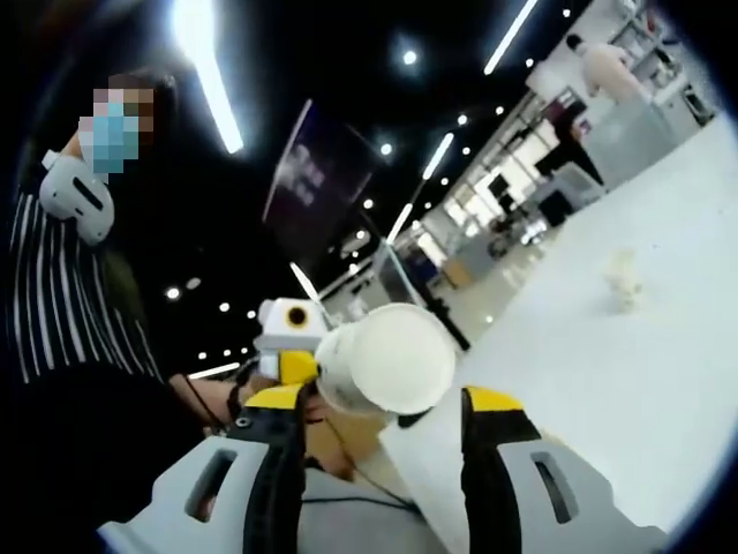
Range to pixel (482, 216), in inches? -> ~196.3in
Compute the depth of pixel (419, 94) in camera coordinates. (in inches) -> ~109.9in
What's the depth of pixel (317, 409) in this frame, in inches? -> ~10.1in
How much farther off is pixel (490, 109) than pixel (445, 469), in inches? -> ~136.7in
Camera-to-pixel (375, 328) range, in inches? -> ~4.1in
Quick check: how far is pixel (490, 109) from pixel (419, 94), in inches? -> ~83.1in
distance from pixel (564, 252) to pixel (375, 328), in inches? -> ~33.4in
